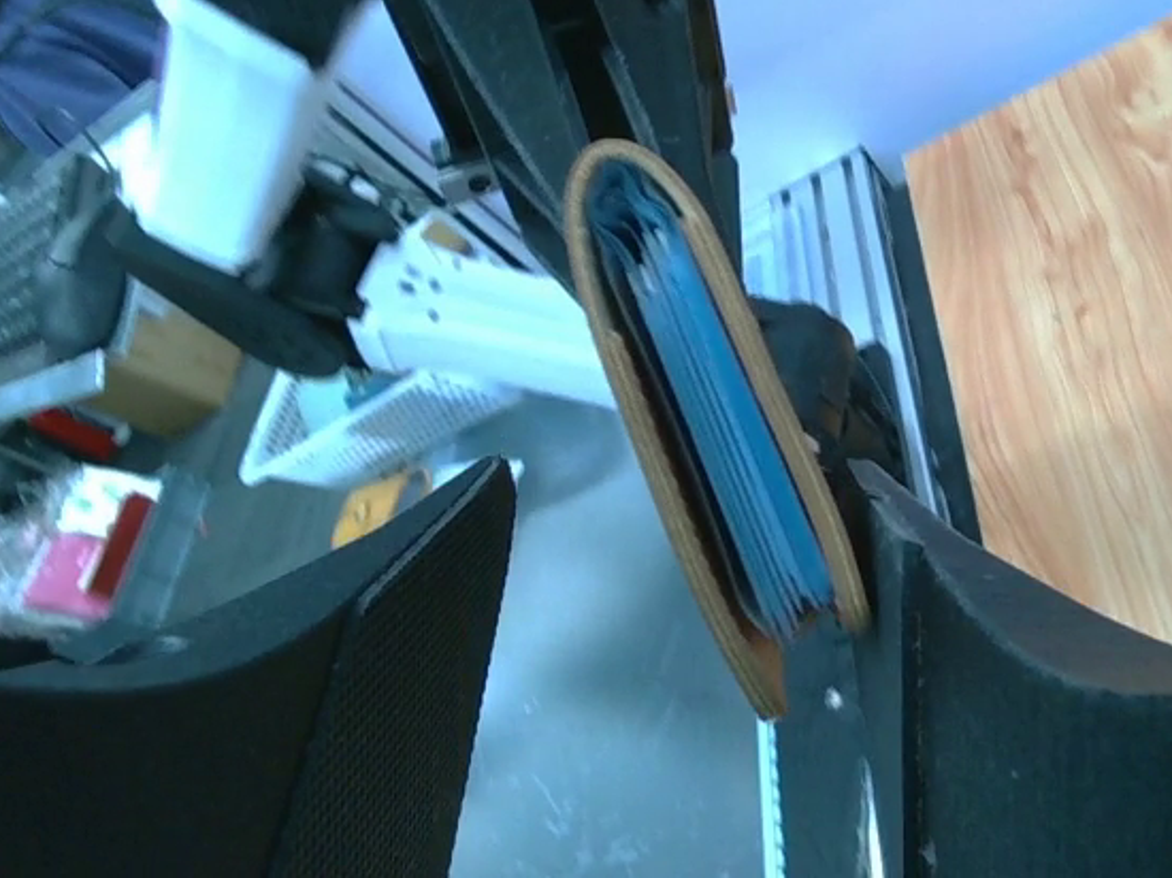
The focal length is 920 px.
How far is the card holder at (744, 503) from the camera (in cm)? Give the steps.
Real size ≈ 2.0 cm
Edge pixels: (637, 450), (783, 389)
Size in the image = √((783 − 637)² + (450 − 389)²) = 158 px
Depth = focal length × real size ÷ size in the image = 920 × 2.0 ÷ 158 = 11.6 cm
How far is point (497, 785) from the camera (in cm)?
61.9
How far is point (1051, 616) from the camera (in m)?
0.084
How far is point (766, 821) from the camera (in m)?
0.486
